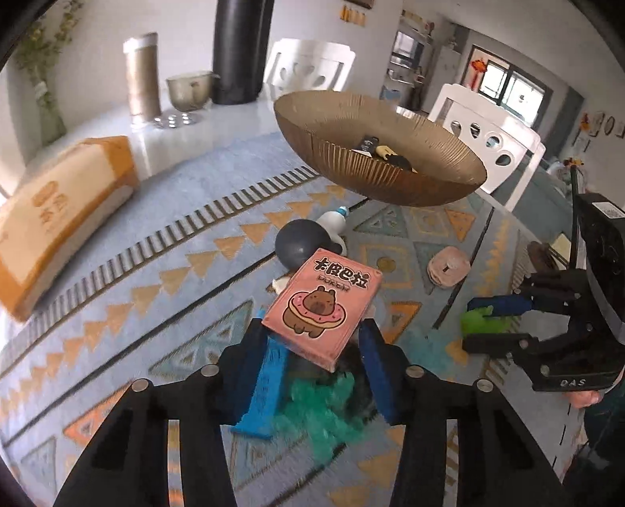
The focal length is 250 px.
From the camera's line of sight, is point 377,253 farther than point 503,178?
No

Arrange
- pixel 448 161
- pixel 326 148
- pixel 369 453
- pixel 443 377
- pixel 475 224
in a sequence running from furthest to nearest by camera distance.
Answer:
pixel 448 161 → pixel 475 224 → pixel 326 148 → pixel 443 377 → pixel 369 453

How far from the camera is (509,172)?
0.500 metres

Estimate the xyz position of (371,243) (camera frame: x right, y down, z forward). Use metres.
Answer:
(0.052, -0.009, 0.213)

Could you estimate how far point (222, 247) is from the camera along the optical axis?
185mm

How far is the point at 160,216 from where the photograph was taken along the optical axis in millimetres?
196

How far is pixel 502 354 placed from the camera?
0.120 metres

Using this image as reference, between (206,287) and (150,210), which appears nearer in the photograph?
(206,287)

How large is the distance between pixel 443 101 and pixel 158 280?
2.701 ft

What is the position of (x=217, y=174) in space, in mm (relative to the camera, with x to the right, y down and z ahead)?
(-106, -89, 249)

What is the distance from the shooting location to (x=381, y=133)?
349 millimetres

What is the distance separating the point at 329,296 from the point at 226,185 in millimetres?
181

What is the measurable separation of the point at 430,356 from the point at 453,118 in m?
0.734

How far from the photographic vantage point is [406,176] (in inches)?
6.65

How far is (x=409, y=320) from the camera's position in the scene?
167 millimetres

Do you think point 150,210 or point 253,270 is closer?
point 253,270

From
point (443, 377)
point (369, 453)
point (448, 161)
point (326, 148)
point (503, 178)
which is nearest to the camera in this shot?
point (369, 453)

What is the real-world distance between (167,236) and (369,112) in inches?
13.45

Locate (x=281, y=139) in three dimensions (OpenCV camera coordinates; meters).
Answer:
(-0.045, -0.168, 0.329)

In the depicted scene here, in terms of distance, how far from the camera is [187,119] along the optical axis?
0.357 meters

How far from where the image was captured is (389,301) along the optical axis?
17.6 centimetres

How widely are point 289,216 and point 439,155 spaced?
0.256 meters

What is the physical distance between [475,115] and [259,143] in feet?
2.134
